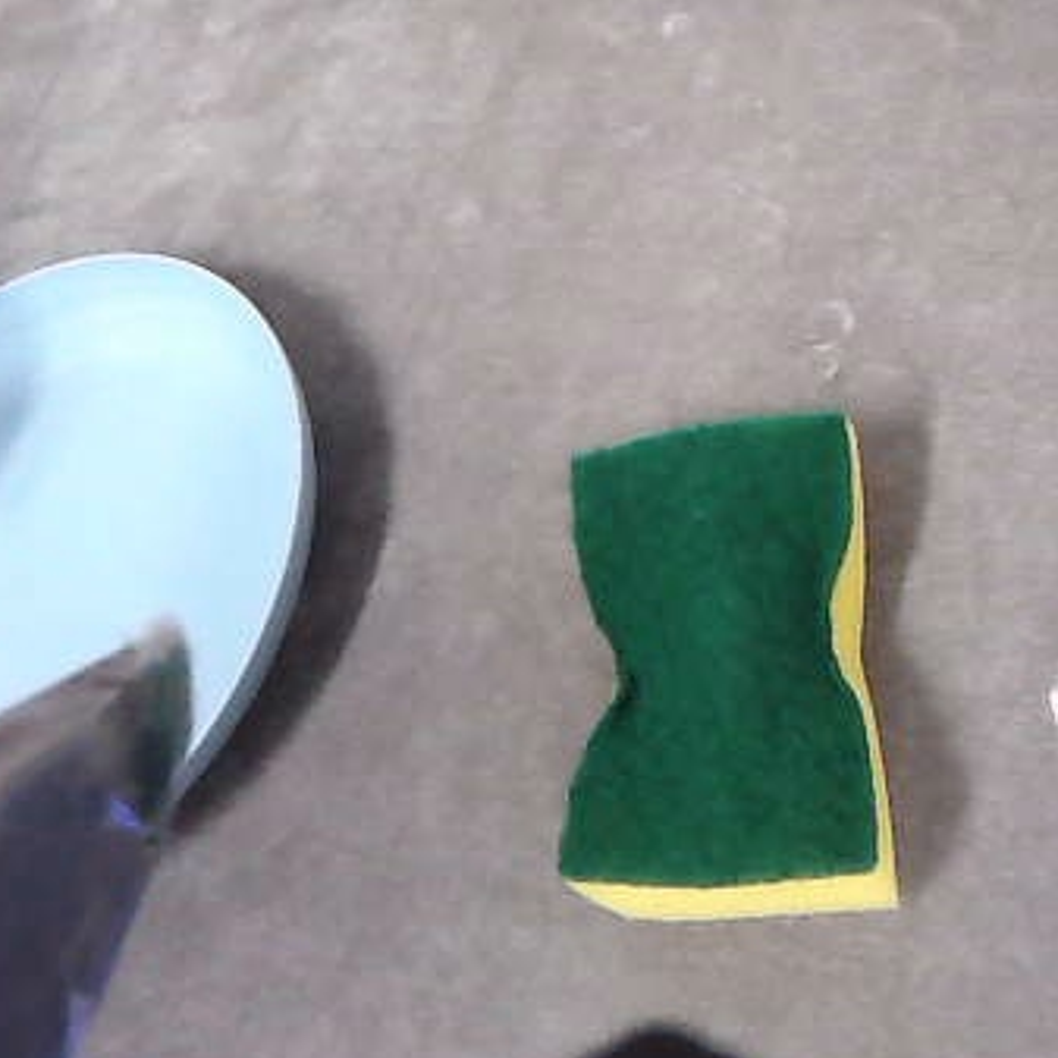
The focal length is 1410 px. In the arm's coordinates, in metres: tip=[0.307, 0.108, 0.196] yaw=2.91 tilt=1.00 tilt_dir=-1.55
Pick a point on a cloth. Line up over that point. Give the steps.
Cloth: pixel (723, 654)
Where the gripper would land: (960, 1012)
Gap right in the image ≈ -0.035 m
Gap up in the image ≈ 0.064 m
Image right, in the arm's axes = (cos(yaw), sin(yaw)) = (cos(2.91), sin(2.91)) = (-0.973, 0.230)
Image up, in the arm's axes = (-sin(yaw), cos(yaw)) = (-0.230, -0.973)
Move = gap right * image right + gap up * image up = -0.035 * (-0.973, 0.230) + 0.064 * (-0.230, -0.973) = (0.019, -0.070) m
Goal = tip + move = (0.307, 0.108) + (0.019, -0.070) = (0.326, 0.038) m
Distance to move = sqrt(0.019^2 + (-0.070)^2) = 0.073 m
Lined up before moving (within 0.02 m)? 0.073 >= 0.02, so no
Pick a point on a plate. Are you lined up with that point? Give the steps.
Plate: pixel (17, 538)
Where the gripper would land: (960, 1012)
Gap right in the image ≈ -0.263 m
Gap up in the image ≈ 0.145 m
Image right, in the arm's axes = (cos(yaw), sin(yaw)) = (cos(2.91), sin(2.91)) = (-0.973, 0.230)
Image up, in the arm's axes = (-sin(yaw), cos(yaw)) = (-0.230, -0.973)
Move = gap right * image right + gap up * image up = -0.263 * (-0.973, 0.230) + 0.145 * (-0.230, -0.973) = (0.223, -0.202) m
Goal = tip + move = (0.307, 0.108) + (0.223, -0.202) = (0.530, -0.094) m
Distance to move = sqrt(0.223^2 + (-0.202)^2) = 0.301 m
Lined up (within 0.02 m)? 0.301 >= 0.02, so no
